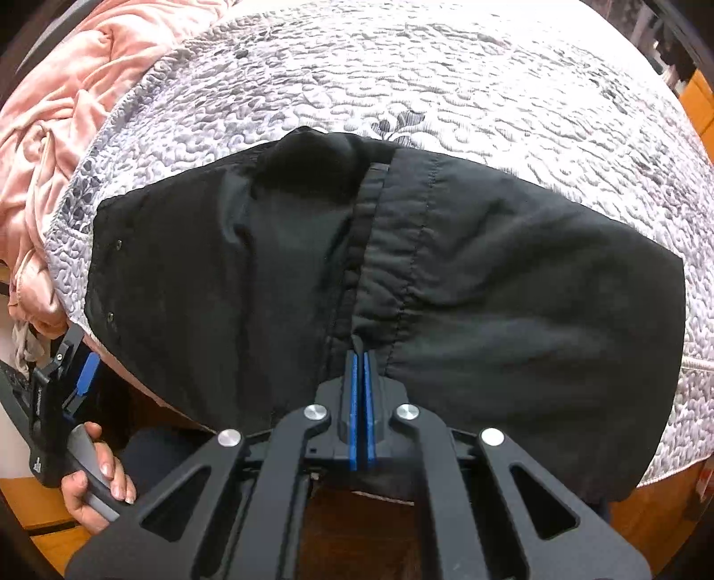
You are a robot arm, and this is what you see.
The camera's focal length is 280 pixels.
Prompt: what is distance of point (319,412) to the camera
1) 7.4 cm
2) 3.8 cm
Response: 1

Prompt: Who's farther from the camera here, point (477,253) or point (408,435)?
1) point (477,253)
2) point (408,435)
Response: 1

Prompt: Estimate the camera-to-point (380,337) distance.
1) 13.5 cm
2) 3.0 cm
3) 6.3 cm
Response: 1

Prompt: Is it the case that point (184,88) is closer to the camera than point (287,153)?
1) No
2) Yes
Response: 1

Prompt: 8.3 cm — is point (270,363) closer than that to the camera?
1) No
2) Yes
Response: 1

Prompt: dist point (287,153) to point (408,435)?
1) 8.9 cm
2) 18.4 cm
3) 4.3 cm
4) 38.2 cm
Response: 2

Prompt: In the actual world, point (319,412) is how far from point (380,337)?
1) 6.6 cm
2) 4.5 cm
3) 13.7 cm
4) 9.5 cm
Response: 1

